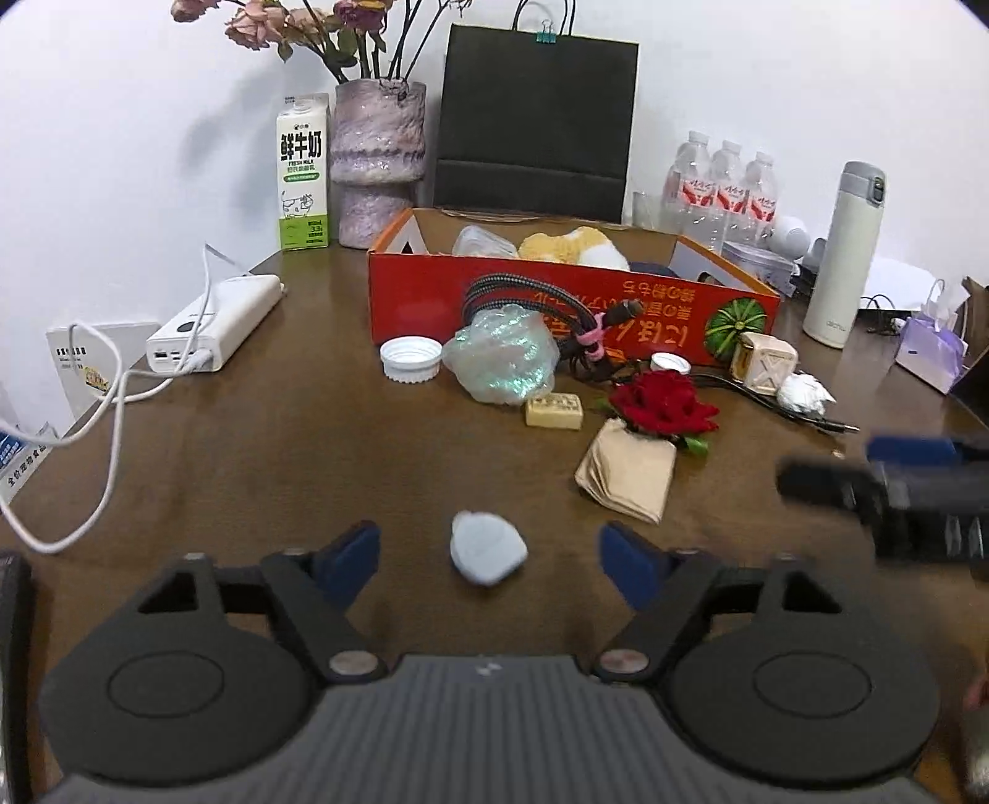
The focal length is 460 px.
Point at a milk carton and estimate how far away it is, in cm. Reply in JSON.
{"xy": [301, 176], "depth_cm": 54.4}
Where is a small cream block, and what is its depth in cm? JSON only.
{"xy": [554, 411], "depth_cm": 25.8}
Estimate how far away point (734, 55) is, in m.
0.505
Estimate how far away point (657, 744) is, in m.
0.042
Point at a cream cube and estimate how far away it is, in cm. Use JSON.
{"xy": [763, 360], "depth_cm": 30.8}
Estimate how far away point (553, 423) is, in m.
0.260
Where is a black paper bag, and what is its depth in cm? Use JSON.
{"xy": [533, 118], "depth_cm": 50.8}
